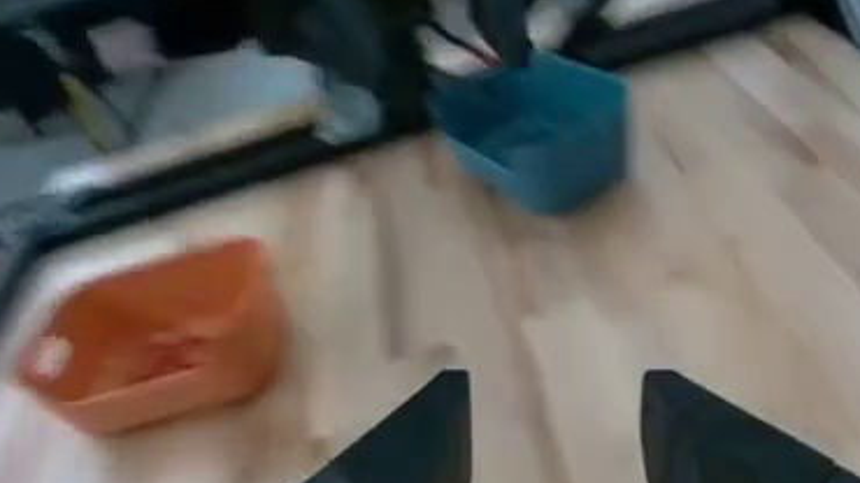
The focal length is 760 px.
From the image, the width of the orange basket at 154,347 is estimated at 0.16 metres.
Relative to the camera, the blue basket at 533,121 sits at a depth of 0.62 metres.
